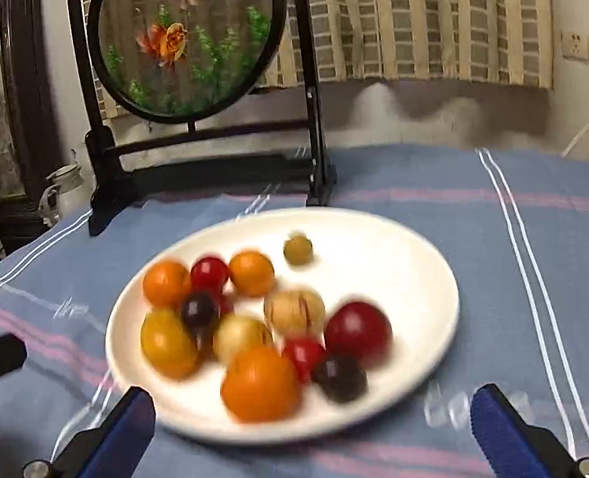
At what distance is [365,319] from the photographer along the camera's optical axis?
21.2cm

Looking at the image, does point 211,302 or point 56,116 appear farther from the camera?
point 56,116

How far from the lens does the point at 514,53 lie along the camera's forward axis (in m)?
0.740

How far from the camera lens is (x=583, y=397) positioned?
161 millimetres

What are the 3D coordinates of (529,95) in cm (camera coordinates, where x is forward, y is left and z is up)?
(85.4, -63.3, 41.7)

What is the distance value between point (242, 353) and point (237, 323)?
30 millimetres

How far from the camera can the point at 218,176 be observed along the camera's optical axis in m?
0.516

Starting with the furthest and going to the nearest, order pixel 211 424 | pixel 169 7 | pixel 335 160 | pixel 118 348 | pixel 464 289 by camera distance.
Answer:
pixel 335 160, pixel 169 7, pixel 464 289, pixel 118 348, pixel 211 424

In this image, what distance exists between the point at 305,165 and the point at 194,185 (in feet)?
0.540

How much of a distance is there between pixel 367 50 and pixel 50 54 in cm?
132.7

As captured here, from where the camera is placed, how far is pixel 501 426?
8.0 cm

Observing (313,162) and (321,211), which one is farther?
(313,162)

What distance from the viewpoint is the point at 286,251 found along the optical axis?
0.332 meters

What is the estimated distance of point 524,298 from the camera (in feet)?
0.813

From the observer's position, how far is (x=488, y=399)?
90 mm

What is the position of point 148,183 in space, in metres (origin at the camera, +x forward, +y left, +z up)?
(0.550, 0.223, 0.088)

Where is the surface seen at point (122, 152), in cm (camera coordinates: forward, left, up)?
(53.5, 26.4, 13.8)

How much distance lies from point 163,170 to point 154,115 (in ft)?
0.278

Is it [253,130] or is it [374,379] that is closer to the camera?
[374,379]

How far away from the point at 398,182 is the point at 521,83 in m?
0.609

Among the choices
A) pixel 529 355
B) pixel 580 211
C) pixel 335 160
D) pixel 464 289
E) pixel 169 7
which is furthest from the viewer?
pixel 335 160

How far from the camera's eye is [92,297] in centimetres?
35.2

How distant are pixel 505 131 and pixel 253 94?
0.720 metres
